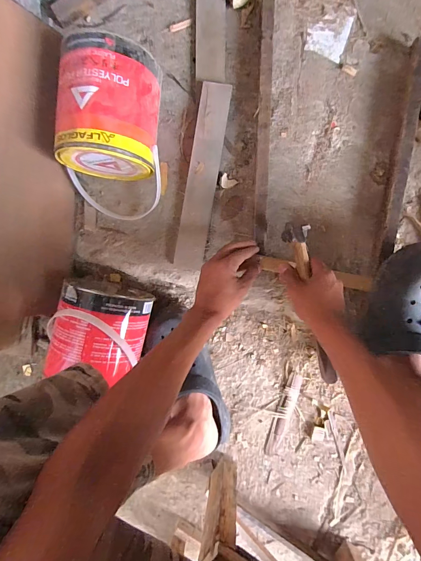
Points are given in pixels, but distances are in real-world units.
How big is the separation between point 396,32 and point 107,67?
19.61 inches

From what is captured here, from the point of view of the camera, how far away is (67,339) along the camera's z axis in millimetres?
470

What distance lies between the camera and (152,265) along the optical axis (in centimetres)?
57.3

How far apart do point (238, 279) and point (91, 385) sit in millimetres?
251

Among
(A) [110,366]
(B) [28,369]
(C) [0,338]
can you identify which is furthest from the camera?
(B) [28,369]

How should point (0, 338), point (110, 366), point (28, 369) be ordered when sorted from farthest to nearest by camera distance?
point (28, 369), point (0, 338), point (110, 366)

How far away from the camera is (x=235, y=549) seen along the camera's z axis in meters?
0.415

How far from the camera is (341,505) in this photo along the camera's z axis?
601 millimetres

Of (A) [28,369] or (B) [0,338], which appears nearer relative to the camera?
(B) [0,338]

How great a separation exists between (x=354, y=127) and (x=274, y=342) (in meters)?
0.419

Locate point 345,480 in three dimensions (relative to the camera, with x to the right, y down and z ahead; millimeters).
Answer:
(265, 391, 597)

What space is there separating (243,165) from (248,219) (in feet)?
0.331

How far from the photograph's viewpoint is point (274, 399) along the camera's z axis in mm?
601

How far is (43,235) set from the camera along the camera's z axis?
1.735ft

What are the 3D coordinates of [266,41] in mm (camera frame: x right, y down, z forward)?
(95, -406, 518)

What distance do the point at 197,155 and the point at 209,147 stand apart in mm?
26

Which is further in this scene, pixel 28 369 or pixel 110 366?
pixel 28 369

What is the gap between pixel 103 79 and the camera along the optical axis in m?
0.419

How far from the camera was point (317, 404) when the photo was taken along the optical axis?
1.948 ft

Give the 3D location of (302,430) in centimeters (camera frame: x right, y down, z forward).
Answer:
(18.0, 29.4, 60.0)

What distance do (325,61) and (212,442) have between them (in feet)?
2.301

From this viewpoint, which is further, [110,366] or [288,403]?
[288,403]

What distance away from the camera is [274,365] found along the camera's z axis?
1.969 ft
